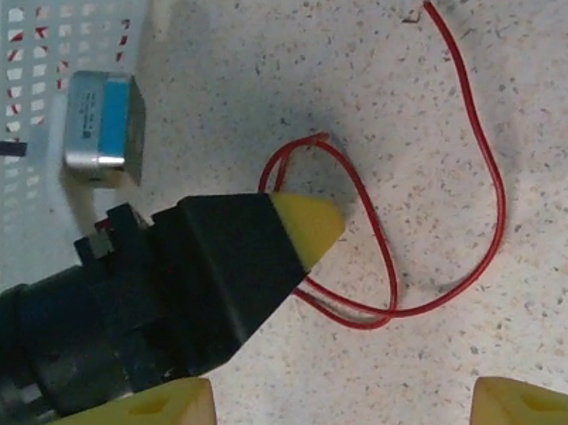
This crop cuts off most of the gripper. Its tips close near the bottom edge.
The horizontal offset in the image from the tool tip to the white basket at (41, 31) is 151 mm to the left.
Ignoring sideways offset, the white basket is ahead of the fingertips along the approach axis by 219 mm.
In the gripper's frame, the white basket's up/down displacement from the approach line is 26 mm up.
